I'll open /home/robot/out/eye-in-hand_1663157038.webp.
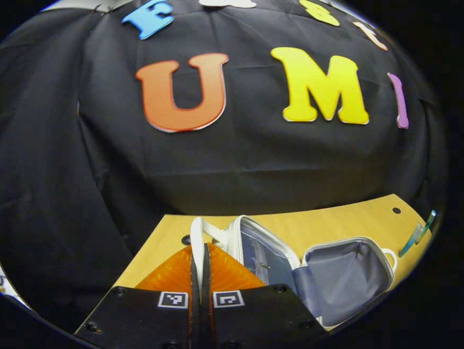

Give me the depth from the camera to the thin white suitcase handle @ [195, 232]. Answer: Roughly 13.0 cm.
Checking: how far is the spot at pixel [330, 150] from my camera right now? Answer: Maybe 50.1 cm.
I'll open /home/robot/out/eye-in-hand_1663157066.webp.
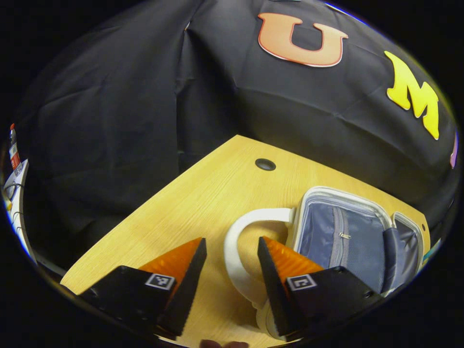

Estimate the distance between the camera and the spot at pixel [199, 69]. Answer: Its depth is about 40.1 cm.
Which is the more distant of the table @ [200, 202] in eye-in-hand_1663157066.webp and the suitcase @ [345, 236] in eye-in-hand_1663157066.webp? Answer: I think the table.
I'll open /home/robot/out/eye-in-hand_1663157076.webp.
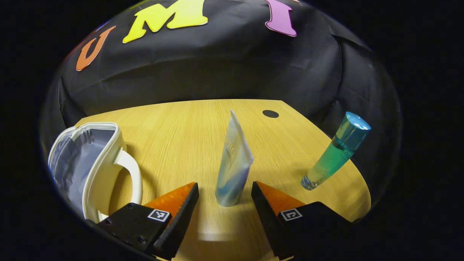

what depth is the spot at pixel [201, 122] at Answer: 29.9 cm from the camera.
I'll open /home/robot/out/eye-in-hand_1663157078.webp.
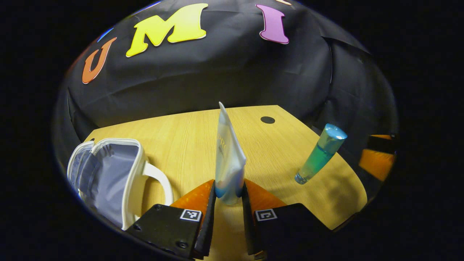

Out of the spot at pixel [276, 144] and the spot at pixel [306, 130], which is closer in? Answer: I'd say the spot at pixel [276, 144].
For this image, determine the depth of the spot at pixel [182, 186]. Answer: Approximately 18.6 cm.
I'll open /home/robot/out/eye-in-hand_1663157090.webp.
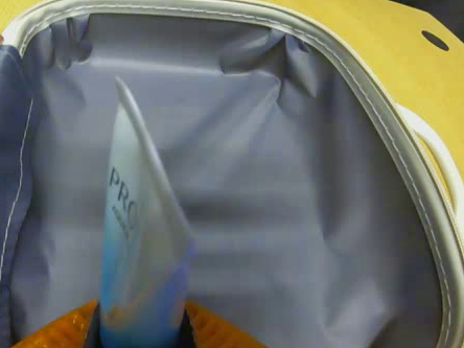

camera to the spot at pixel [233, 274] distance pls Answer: Somewhere near 15.8 cm.
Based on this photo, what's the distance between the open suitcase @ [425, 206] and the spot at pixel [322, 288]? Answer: roughly 7.2 cm
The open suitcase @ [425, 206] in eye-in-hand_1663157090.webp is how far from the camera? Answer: Maybe 14.1 cm.
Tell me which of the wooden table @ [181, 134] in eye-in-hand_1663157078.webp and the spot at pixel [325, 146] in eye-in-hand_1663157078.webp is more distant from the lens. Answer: The wooden table @ [181, 134] in eye-in-hand_1663157078.webp, it's more distant.
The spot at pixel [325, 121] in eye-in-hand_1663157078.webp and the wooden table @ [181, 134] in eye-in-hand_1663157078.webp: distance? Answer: My estimate is 71.6 cm.
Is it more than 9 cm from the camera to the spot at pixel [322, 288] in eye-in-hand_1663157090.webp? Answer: Yes
